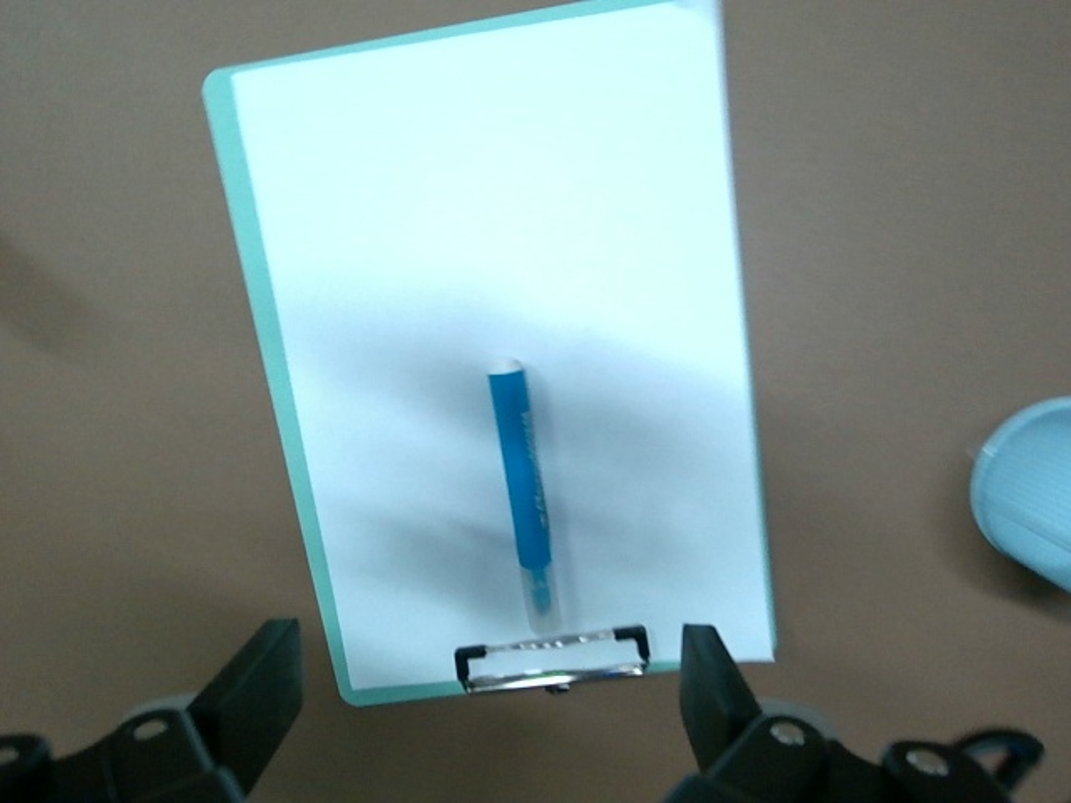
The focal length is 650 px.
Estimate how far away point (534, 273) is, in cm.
29.1
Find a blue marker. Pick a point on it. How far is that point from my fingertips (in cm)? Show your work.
Where the fingertips would meet: pixel (496, 640), depth: about 16.4 cm
Blue marker: pixel (507, 380), depth: about 28.9 cm
Ahead = object depth - fingertip depth = 28.9 - 16.4 = 12.5 cm
Right of the fingertips: about -0.3 cm
Down from the fingertips: about -7.0 cm
Straight-line distance = sqrt(ahead^2 + right^2 + down^2) = sqrt(12.5^2 + (-0.3)^2 + (-7.0)^2) = 14.3 cm
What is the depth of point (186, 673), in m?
0.334
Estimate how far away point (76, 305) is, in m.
0.302
